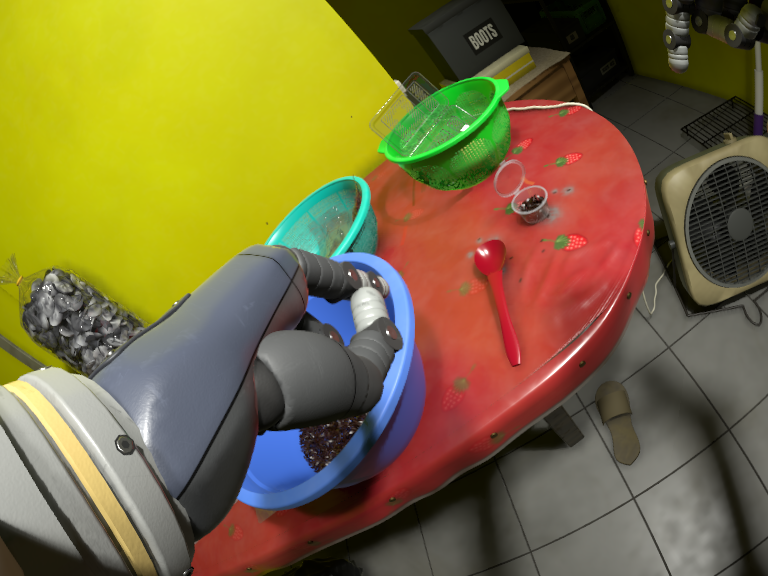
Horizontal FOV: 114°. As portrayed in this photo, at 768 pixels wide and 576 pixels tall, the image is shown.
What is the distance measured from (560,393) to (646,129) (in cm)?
156.9

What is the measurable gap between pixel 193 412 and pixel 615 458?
1057 mm

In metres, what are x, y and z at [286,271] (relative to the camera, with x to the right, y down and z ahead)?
(-0.032, -0.005, 0.126)

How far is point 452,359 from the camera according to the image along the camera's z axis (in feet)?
1.435

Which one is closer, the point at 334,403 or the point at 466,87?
the point at 334,403

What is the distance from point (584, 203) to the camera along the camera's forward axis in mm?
438

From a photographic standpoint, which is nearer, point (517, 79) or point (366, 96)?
point (366, 96)

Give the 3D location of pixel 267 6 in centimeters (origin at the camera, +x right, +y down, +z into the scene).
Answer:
(-23.9, -57.8, 62.4)

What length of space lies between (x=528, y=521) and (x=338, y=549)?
67.7 centimetres

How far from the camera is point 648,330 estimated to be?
0.935 metres

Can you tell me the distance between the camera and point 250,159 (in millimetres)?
802

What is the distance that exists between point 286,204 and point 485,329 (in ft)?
2.043

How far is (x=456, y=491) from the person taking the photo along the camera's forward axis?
40.77 inches

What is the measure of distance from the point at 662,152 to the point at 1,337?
8.078ft

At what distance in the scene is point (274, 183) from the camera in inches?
33.45

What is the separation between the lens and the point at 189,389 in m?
0.071

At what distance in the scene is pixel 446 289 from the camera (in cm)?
51.0

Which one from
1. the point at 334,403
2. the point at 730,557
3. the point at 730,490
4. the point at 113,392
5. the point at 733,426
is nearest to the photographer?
the point at 113,392

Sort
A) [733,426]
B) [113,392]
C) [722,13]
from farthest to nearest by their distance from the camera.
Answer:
1. [733,426]
2. [722,13]
3. [113,392]

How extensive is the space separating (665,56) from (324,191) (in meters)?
1.763

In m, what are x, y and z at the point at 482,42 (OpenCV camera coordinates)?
(0.306, -0.763, 1.011)

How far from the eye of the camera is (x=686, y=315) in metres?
0.864

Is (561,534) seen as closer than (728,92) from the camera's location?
Yes
